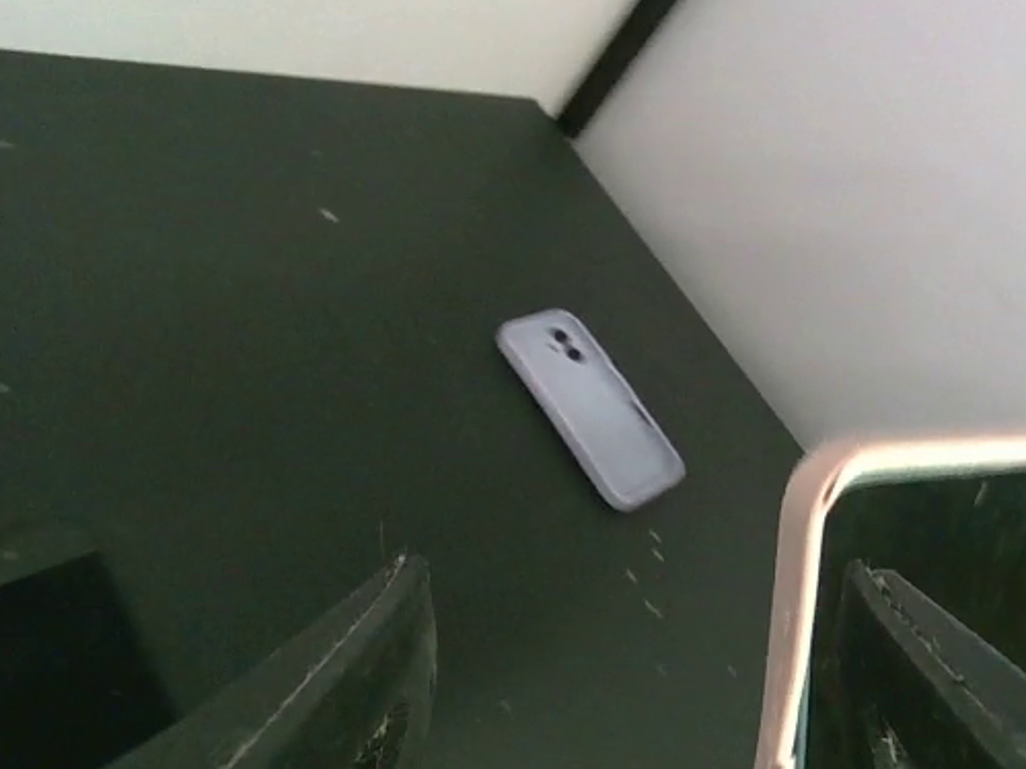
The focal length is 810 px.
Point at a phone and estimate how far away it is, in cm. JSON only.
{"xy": [558, 358], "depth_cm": 58.3}
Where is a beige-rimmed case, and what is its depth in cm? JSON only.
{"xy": [837, 465], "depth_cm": 15.1}
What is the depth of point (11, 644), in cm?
29.5
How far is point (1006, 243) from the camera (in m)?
0.647
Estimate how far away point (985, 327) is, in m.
0.666
